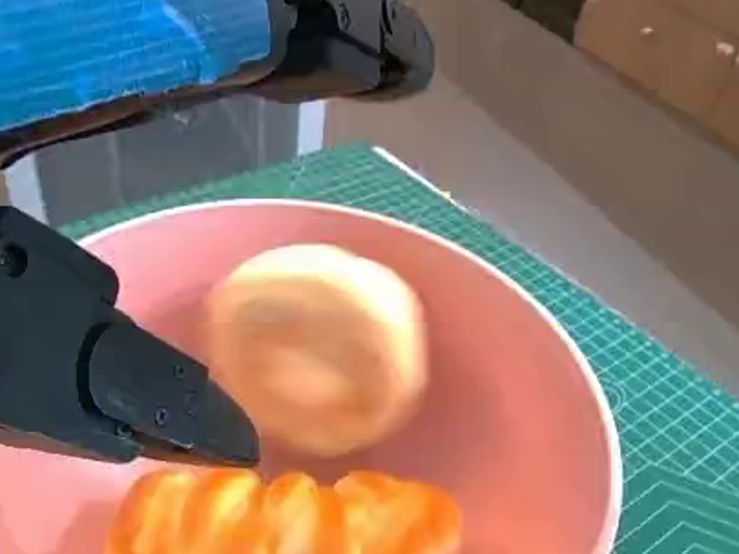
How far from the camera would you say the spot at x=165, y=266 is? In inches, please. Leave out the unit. 10.8
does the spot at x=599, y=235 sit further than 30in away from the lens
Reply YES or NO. YES.
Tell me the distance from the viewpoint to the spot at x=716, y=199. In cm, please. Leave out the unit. 193.6
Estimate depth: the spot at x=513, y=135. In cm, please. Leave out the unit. 209.6
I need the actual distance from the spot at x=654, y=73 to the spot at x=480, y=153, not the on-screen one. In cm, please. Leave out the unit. 73.1
